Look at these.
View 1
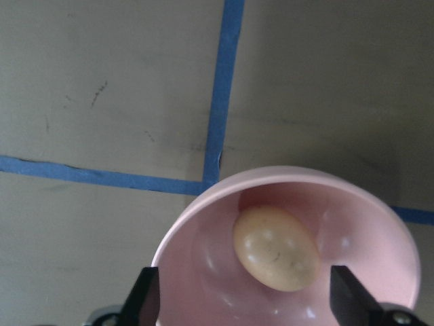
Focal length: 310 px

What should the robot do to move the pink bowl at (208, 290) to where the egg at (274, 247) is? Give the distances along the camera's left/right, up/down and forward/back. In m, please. right 0.040 m; up 0.028 m; back 0.005 m
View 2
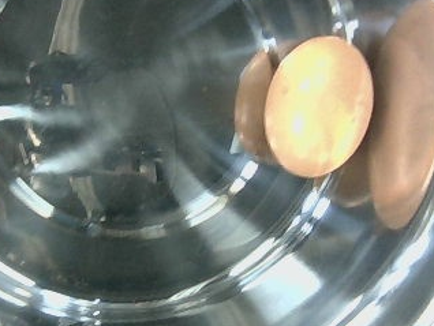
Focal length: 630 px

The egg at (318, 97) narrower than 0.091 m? yes
